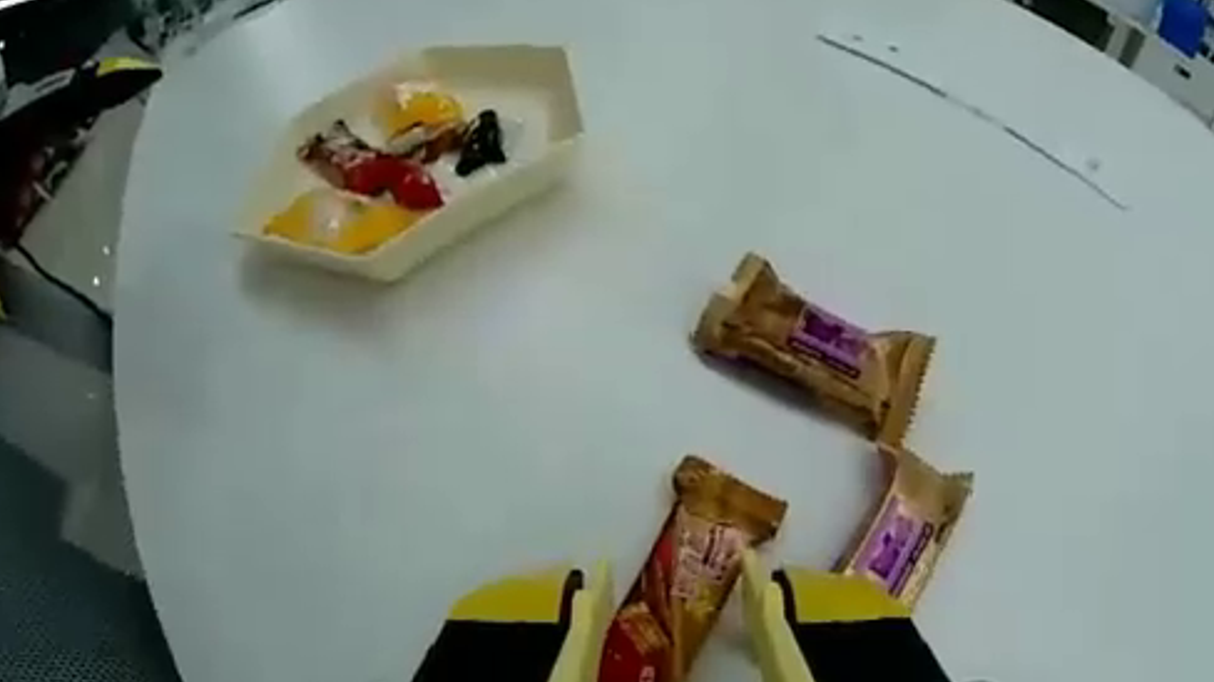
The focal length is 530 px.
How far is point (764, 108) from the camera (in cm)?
30.9
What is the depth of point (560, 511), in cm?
16.0
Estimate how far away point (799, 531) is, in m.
0.16
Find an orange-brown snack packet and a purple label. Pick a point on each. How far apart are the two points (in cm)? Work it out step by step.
Orange-brown snack packet: pixel (859, 374), depth ~ 17.3 cm
Purple label: pixel (827, 337), depth ~ 17.6 cm
Difference in the image plane ~ 1.7 cm
Depth difference = 17.6 - 17.3 = 0.3 cm
Distance = sqrt(difference in the image plane**2 + depth difference**2) = sqrt(1.7**2 + 0.3**2) = 1.7 cm
